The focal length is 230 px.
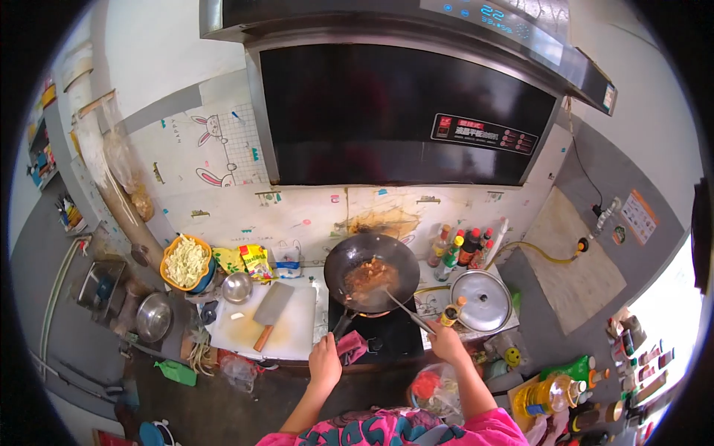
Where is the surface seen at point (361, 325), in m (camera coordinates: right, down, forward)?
(0.008, 0.488, 1.177)

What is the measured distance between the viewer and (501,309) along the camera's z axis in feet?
2.473

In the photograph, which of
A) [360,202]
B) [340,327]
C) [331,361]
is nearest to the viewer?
[331,361]

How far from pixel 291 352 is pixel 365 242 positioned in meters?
0.487

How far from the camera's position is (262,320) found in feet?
2.645

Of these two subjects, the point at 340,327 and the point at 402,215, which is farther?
the point at 402,215

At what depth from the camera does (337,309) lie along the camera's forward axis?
2.610 ft

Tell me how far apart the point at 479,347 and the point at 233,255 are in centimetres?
142.2

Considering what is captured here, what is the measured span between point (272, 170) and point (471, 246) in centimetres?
87.2

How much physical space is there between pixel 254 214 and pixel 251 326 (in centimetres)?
45.0

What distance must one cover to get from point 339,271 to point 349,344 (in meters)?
0.249

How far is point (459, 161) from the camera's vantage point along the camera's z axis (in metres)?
1.467

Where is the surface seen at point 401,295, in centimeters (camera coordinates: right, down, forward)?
(12.9, 18.5, 68.9)

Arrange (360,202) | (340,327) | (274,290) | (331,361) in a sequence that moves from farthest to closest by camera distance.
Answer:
(274,290) > (360,202) > (340,327) > (331,361)

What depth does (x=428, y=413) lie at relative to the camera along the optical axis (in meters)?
0.293

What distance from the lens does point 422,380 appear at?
868mm

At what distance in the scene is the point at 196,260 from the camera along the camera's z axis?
763 millimetres

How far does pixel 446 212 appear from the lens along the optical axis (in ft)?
2.845

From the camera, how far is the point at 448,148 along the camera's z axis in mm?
1498

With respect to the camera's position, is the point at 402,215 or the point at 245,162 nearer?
the point at 245,162

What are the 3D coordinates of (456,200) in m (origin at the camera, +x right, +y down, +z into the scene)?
(0.370, -0.137, 0.825)

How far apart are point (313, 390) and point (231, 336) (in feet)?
1.812

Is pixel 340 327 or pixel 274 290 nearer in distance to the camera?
pixel 340 327
